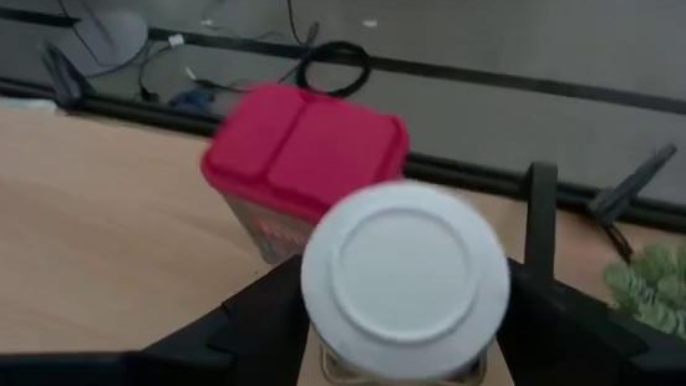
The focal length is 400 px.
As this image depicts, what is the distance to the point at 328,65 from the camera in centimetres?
160.7

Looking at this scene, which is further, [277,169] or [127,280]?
[127,280]

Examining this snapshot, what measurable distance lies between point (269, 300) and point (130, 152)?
0.712 feet

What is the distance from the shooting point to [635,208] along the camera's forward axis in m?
0.338

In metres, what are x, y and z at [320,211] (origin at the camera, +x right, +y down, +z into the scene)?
(-0.007, 0.006, 0.129)

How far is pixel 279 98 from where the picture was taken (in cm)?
15.2

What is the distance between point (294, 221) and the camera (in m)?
0.137

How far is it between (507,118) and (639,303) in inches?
51.21

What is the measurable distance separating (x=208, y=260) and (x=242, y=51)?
5.372 feet

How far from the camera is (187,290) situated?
0.667 ft

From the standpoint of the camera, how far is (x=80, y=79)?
18.88 inches

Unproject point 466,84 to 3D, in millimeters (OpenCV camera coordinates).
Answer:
(462, -408, 1500)

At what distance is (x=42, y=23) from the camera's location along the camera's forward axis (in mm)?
1913

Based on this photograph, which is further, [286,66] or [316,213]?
[286,66]

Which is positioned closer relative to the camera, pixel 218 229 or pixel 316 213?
pixel 316 213

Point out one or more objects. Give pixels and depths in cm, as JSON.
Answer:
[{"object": "white-lidded jar", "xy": [406, 280], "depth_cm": 7.6}, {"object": "red tin", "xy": [304, 151], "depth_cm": 13.8}]

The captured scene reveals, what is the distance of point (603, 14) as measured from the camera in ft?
5.406
